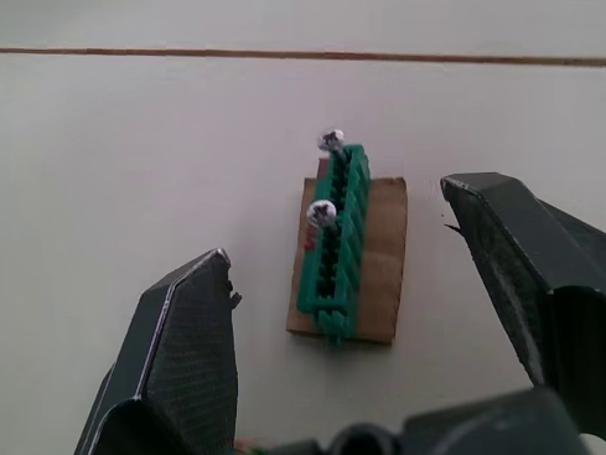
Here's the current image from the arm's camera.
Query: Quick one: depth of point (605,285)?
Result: 62 mm
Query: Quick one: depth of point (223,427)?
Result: 81 mm
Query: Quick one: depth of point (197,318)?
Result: 85 mm
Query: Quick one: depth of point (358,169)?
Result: 123 mm
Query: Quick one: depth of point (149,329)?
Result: 74 mm
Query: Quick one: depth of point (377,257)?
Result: 123 mm
